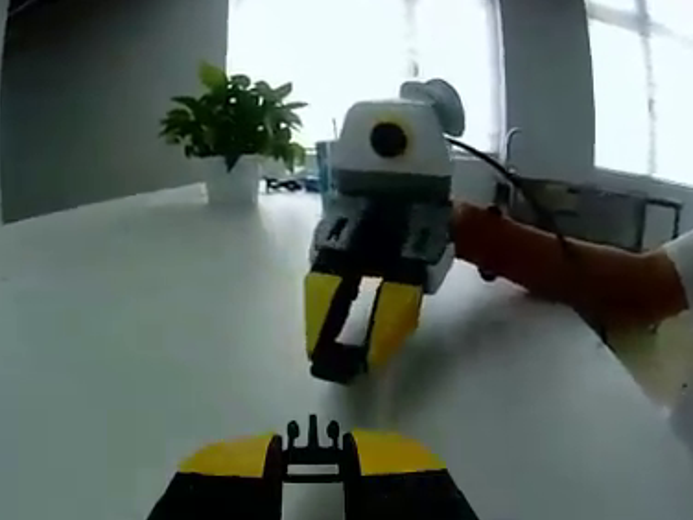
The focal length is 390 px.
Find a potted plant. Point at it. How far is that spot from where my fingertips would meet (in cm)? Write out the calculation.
Where the fingertips would meet: pixel (293, 402), depth ≈ 12.4 cm
Potted plant: pixel (240, 120), depth ≈ 86.7 cm
Forward = object depth - fingertip depth = 86.7 - 12.4 = 74.3 cm
Right of the fingertips ≈ -13.9 cm
Down from the fingertips ≈ -35.5 cm
Total distance = √(forward² + right² + down²) = √(74.3² + (-13.9)² + (-35.5)²) = 83.5 cm
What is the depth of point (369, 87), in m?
2.156
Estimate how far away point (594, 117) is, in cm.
179.5
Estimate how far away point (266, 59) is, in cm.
225.4
